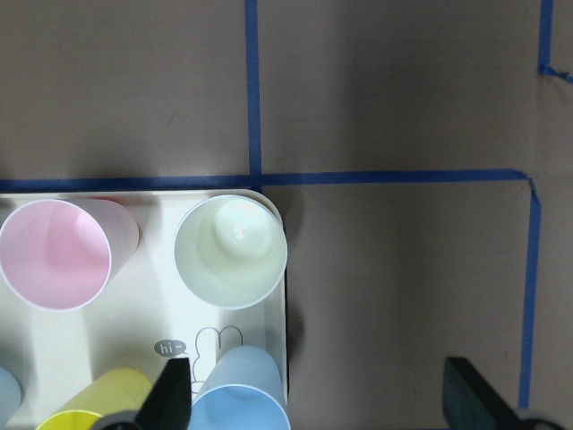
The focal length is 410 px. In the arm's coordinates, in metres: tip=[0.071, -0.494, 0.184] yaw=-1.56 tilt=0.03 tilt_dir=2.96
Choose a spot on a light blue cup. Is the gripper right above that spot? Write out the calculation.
Light blue cup: at (242, 394)
Where the gripper would land: (304, 254)
Gap right in the image ~ -0.052 m
Gap up in the image ~ -0.111 m
Image right, in the arm's axes = (cos(yaw), sin(yaw)) = (cos(-1.56), sin(-1.56)) = (0.011, -1.000)
Image up, in the arm's axes = (-sin(yaw), cos(yaw)) = (1.000, 0.011)
Move = gap right * image right + gap up * image up = -0.052 * (0.011, -1.000) + (-0.111) * (1.000, 0.011) = (-0.112, 0.051) m
Goal = tip + move = (0.071, -0.494) + (-0.112, 0.051) = (-0.041, -0.443) m
Length of the move = sqrt((-0.112)**2 + 0.051**2) = 0.123 m
Lined up (within 0.02 m)? 0.123 >= 0.02, so no
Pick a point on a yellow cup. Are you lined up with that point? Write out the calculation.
Yellow cup: at (122, 389)
Where the gripper would land: (304, 254)
Gap right in the image ~ -0.148 m
Gap up in the image ~ -0.102 m
Image right, in the arm's axes = (cos(yaw), sin(yaw)) = (cos(-1.56), sin(-1.56)) = (0.011, -1.000)
Image up, in the arm's axes = (-sin(yaw), cos(yaw)) = (1.000, 0.011)
Move = gap right * image right + gap up * image up = -0.148 * (0.011, -1.000) + (-0.102) * (1.000, 0.011) = (-0.104, 0.147) m
Goal = tip + move = (0.071, -0.494) + (-0.104, 0.147) = (-0.033, -0.347) m
Length of the move = sqrt((-0.104)**2 + 0.147**2) = 0.180 m
Lined up (within 0.02 m)? 0.180 >= 0.02, so no
